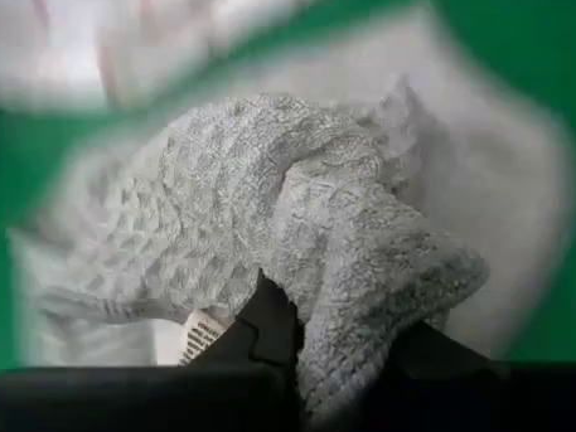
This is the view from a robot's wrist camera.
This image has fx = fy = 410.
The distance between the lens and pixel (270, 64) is 19.3 cm.
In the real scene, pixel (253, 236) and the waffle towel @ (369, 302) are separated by 4.8 cm, point to point.
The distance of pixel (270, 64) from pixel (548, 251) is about 14.1 cm.
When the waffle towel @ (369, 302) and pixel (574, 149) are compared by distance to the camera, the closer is the waffle towel @ (369, 302).
